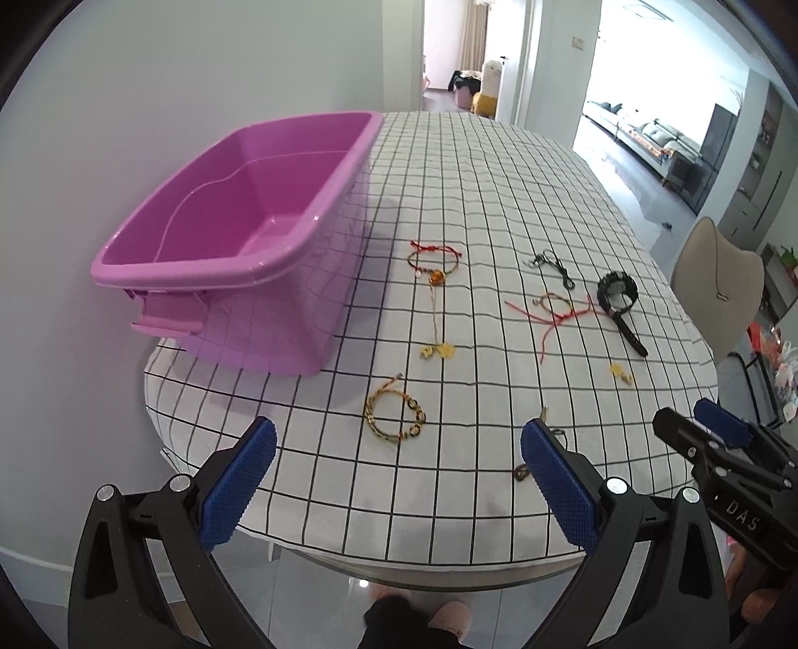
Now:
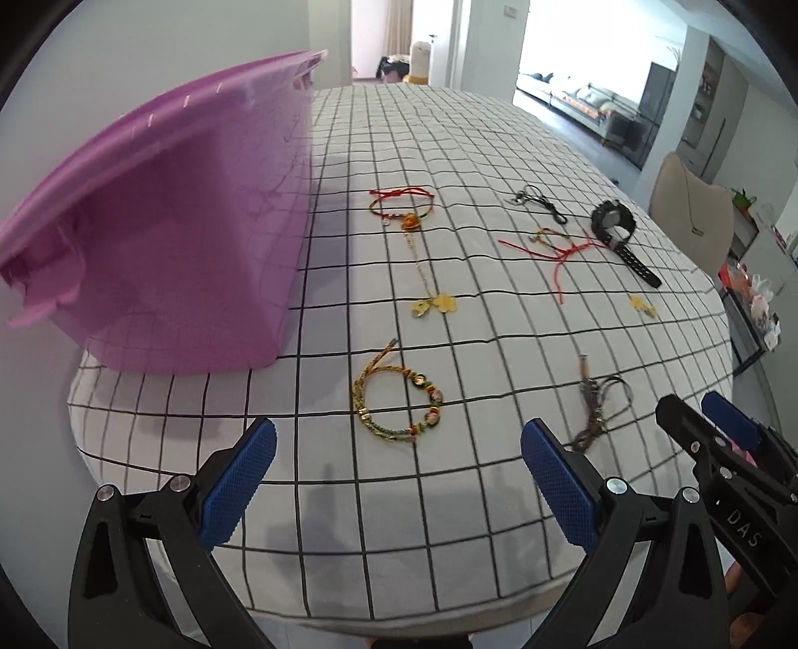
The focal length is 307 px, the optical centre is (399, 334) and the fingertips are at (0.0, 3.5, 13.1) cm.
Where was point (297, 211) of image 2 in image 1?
[349, 254]
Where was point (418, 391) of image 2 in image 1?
[410, 411]
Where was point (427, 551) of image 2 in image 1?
[390, 518]
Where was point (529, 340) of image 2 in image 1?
[502, 389]
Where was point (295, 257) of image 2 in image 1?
[343, 294]
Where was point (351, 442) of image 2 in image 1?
[358, 436]
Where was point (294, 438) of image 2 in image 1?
[322, 426]
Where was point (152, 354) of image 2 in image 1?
[226, 349]
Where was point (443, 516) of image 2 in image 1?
[405, 497]
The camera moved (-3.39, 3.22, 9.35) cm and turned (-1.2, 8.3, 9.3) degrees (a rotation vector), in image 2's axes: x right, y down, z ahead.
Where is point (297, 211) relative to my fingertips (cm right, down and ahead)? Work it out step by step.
In image 1: (349, 254)
Lens distortion: too large to triangulate
Estimated depth ≈ 24.7 cm
Right of the camera ≈ -9.1 cm
Down from the camera ≈ -11.0 cm
From the fingertips = (right, down, depth) - fingertips = (-9.1, -11.0, 24.7) - (0.0, 3.5, 13.1) = (-9.1, -14.5, 11.6) cm
If I closed now, would that point be between the fingertips? no
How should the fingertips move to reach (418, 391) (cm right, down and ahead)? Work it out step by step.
In image 1: (410, 411)
Lens distortion: small
Without the rotation = (410, 411) rotated by (1.2, -8.3, -9.3) degrees = (377, 405)
Disparity in x = 377 - 418 = -41 px
Pixels from centre = 377 - 399 = -22 px
Depth = (focal length · move right - pixels from centre · move ahead) / disparity = (307 · (-3.39) - (-22) · 9.35) / (-41) = (-1040.73 - (-205.7)) / (-41) = -835.03 / (-41) = 20.4 cm
Right of the camera = (x - centre x) · depth / focal length = (418 - 399) · 20.4 / 307 = 1.3 cm
Down from the camera = (y - centre y) · depth / focal length = (391 - 334) · 20.4 / 307 = 3.8 cm
From the fingertips = (right, down, depth) - fingertips = (1.3, 3.8, 20.4) - (0.0, 3.5, 13.1) = (1.3, 0.3, 7.3) cm
If I closed now, would that point be between the fingertips? no
